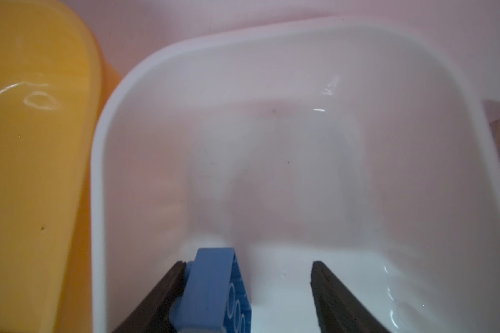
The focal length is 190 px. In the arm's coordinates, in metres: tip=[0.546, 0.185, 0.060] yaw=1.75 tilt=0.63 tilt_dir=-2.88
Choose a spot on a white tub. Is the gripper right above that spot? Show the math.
White tub: pixel (298, 142)
Where the gripper would land: (243, 272)
Error right in the image: about 0.039 m
Error up in the image: about 0.072 m
Image right, in the arm's axes = (cos(yaw), sin(yaw)) = (cos(1.75), sin(1.75)) = (-0.178, 0.984)
Image up, in the arm's axes = (-sin(yaw), cos(yaw)) = (-0.984, -0.178)
Move = error right * image right + error up * image up = 0.039 * (-0.178, 0.984) + 0.072 * (-0.984, -0.178) = (-0.078, 0.026) m
New position = tip + move = (0.546, 0.185) + (-0.078, 0.026) = (0.468, 0.211) m
Distance to move = sqrt((-0.078)^2 + 0.026^2) = 0.082 m
Lined up (within 0.02 m)? 0.082 >= 0.02, so no
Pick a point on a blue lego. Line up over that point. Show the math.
Blue lego: pixel (213, 308)
Where the gripper would land: (243, 272)
Error right in the image: about -0.008 m
Error up in the image: about -0.002 m
Image right, in the arm's axes = (cos(yaw), sin(yaw)) = (cos(1.75), sin(1.75)) = (-0.178, 0.984)
Image up, in the arm's axes = (-sin(yaw), cos(yaw)) = (-0.984, -0.178)
Move = error right * image right + error up * image up = -0.008 * (-0.178, 0.984) + (-0.002) * (-0.984, -0.178) = (0.003, -0.008) m
New position = tip + move = (0.546, 0.185) + (0.003, -0.008) = (0.549, 0.177) m
Distance to move = sqrt(0.003^2 + (-0.008)^2) = 0.009 m
Lined up to begin with (within 0.02 m)? 0.009 < 0.02, so yes
